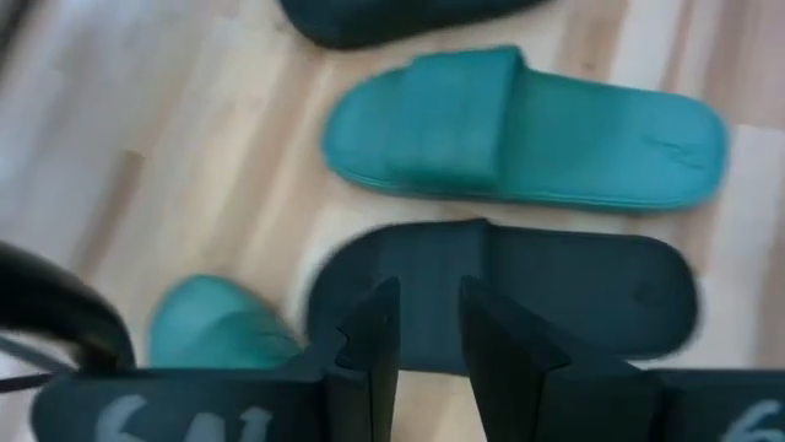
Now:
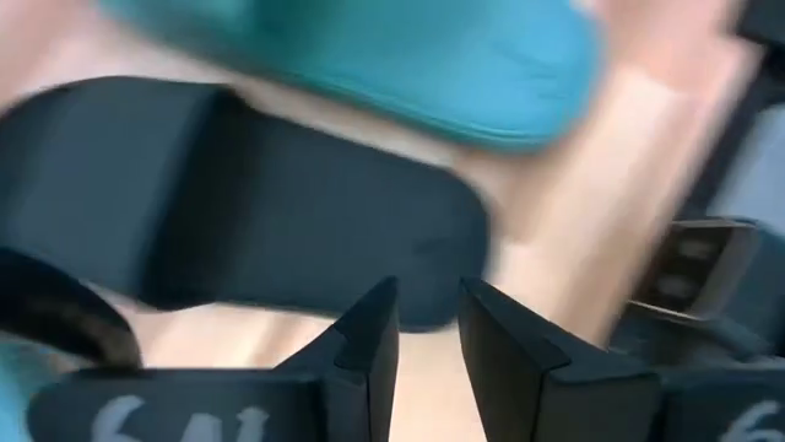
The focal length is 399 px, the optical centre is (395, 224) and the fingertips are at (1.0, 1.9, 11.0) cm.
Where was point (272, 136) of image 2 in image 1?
[503, 240]
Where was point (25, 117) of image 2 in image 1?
[343, 261]
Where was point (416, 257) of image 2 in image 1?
[634, 302]
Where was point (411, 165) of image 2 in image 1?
[606, 239]
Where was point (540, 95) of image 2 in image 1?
[683, 168]
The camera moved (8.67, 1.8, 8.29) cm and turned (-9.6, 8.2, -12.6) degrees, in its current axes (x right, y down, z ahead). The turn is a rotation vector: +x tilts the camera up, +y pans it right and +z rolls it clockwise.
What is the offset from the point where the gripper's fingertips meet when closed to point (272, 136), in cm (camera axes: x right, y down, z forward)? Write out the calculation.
Same point in image 1: (503, 240)
Lens distortion: small
With the camera's turn undone = (503, 240) rotated by (9.6, -8.2, 12.6) degrees = (446, 190)
Disparity in x = 446 − 272 = 174 px
Pixels from centre = 446 − 395 = 51 px
Depth = (focal length × move right − pixels from centre × move ahead) / disparity = (399 × 8.67 − 51 × 8.29) / 174 = (3459.33 − 422.79) / 174 = 3036.54 / 174 = 17.5 cm
Right of the camera = (x − centre x) × depth / focal length = (272 − 395) × 17.5 / 399 = -5.4 cm
Down from the camera = (y − centre y) × depth / focal length = (136 − 224) × 17.5 / 399 = -3.9 cm
From the fingertips = (right, down, depth) − fingertips = (-5.4, -3.9, 17.5) − (1.0, 1.9, 11.0) = (-6.4, -5.8, 6.5) cm
Between the fingers? no
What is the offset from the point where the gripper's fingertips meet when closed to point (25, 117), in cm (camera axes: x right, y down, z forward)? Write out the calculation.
Same point in image 1: (343, 261)
Lens distortion: small
With the camera's turn undone = (343, 261) rotated by (9.6, -8.2, 12.6) degrees = (284, 175)
Disparity in x = 284 − 25 = 259 px
Pixels from centre = 284 − 395 = -111 px
Depth = (focal length × move right − pixels from centre × move ahead) / disparity = (399 × 8.67 − (-111) × 8.29) / 259 = (3459.33 − (-920.19)) / 259 = 4379.52 / 259 = 16.9 cm
Right of the camera ≈ -15.9 cm
Down from the camera ≈ -4.6 cm
From the fingertips = (right, down, depth) − fingertips = (-15.9, -4.6, 16.9) − (1.0, 1.9, 11.0) = (-16.9, -6.5, 5.9) cm
Between the fingers? no
